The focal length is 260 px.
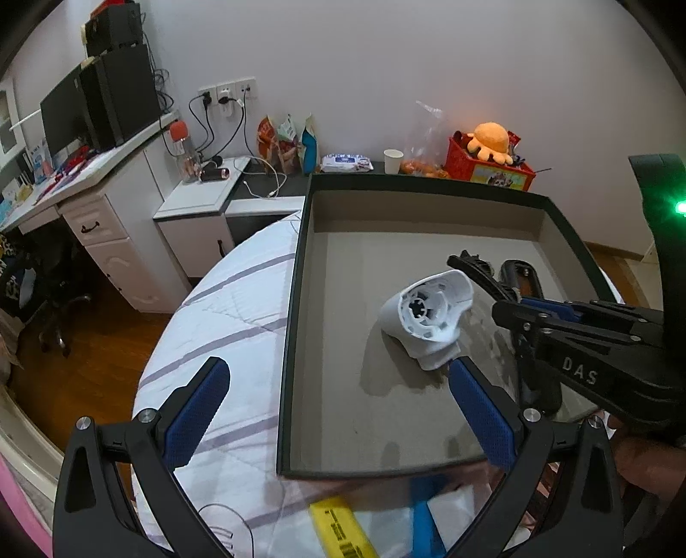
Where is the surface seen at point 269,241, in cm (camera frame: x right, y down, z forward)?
(-6.8, -4.2, 25.8)

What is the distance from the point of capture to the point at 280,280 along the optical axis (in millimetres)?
224

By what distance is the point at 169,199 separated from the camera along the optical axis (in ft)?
2.735

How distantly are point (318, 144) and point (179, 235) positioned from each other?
65.5cm

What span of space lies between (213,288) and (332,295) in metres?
0.109

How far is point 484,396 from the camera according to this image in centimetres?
7.5

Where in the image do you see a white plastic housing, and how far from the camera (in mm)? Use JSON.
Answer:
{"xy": [429, 318], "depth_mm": 163}

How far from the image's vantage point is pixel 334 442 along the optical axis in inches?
5.64

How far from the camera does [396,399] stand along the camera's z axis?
0.160m

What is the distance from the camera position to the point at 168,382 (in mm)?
163

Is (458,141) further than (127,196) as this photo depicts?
Yes

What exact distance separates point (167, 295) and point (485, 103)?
1504mm

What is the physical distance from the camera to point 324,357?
0.589 ft

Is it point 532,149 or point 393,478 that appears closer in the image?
point 393,478

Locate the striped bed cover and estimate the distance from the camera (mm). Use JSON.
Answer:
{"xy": [223, 309], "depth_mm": 206}

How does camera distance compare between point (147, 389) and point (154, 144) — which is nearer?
point (147, 389)

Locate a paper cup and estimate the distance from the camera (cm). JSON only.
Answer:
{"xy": [392, 161], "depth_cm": 90.8}

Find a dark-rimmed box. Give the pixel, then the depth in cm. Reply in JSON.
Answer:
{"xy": [296, 275], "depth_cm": 15.7}

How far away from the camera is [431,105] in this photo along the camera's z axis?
2.644 ft

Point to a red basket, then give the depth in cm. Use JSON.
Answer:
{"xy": [489, 170], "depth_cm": 77.8}

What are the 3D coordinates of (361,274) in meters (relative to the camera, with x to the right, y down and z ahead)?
(0.021, -0.007, 0.226)

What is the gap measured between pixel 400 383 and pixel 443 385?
3.2 centimetres
